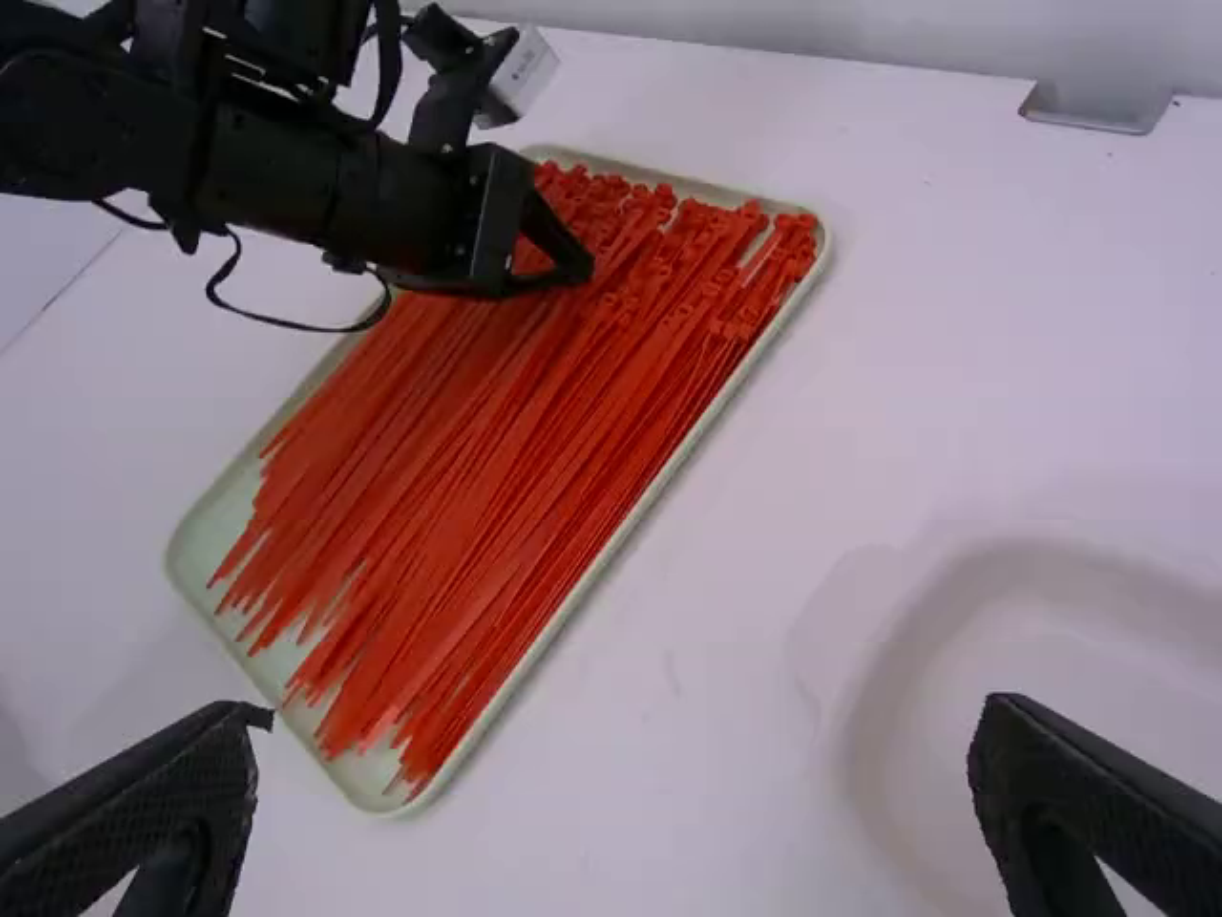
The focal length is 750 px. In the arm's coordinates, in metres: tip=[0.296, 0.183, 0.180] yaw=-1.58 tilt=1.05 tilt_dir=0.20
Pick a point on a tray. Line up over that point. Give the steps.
Tray: pixel (193, 554)
Where the gripper would land: (830, 867)
Offset right in the picture ≈ -0.353 m
Offset up in the picture ≈ 0.180 m
Picture right, in the arm's axes = (cos(yaw), sin(yaw)) = (cos(-1.58), sin(-1.58)) = (-0.009, -1.000)
Picture up, in the arm's axes = (-sin(yaw), cos(yaw)) = (1.000, -0.009)
Move = offset right × picture right + offset up × picture up = -0.353 × (-0.009, -1.000) + 0.180 × (1.000, -0.009) = (0.183, 0.351) m
New position = tip + move = (0.296, 0.183) + (0.183, 0.351) = (0.479, 0.534) m
Distance to move = √(0.183² + 0.351²) = 0.396 m
Lined up before moving (within 0.02 m)? 0.396 ≥ 0.02, so no
